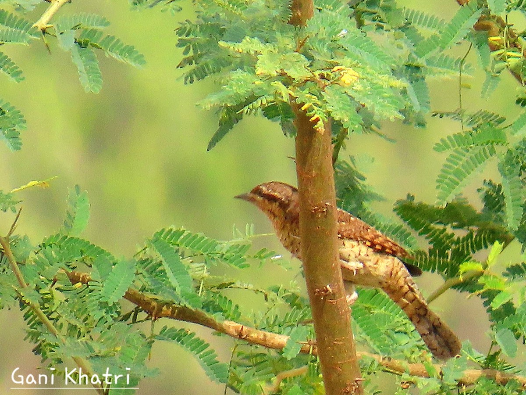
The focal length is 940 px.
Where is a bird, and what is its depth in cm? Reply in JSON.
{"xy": [360, 260], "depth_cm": 52.7}
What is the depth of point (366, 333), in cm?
47.5
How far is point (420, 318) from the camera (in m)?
0.53
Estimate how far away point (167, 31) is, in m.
0.68
